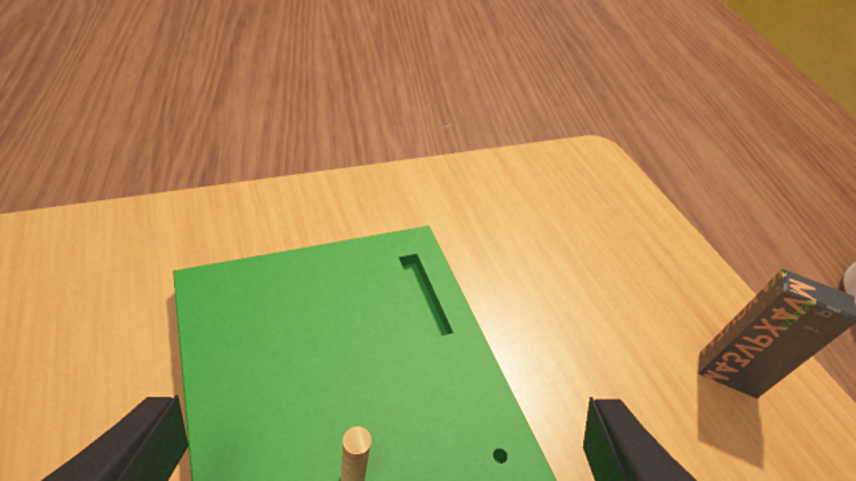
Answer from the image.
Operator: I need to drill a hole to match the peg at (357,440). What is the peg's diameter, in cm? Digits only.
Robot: 0.7
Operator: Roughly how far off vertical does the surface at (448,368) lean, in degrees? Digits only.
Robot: 90
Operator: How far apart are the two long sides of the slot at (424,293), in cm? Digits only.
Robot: 0.8
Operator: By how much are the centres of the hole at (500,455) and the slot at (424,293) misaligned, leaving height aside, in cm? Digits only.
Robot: 6.4
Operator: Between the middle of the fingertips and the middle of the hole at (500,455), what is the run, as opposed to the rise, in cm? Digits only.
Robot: 4.0
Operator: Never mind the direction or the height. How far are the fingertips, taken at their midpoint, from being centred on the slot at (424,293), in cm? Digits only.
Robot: 7.1
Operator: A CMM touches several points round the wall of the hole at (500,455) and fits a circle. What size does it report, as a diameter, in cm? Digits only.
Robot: 0.5
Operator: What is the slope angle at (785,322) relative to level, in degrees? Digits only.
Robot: 90
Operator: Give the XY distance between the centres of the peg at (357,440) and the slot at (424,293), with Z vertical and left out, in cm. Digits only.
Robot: 7.1
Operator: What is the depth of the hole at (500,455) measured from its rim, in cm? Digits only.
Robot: 0.8
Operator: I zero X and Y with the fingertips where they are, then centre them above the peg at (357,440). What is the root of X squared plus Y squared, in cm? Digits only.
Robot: 0.6
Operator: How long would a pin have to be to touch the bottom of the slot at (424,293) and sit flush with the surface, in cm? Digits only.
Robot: 0.6
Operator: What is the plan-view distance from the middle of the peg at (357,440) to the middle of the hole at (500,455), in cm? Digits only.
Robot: 4.5
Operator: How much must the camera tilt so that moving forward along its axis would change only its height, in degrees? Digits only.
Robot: 43
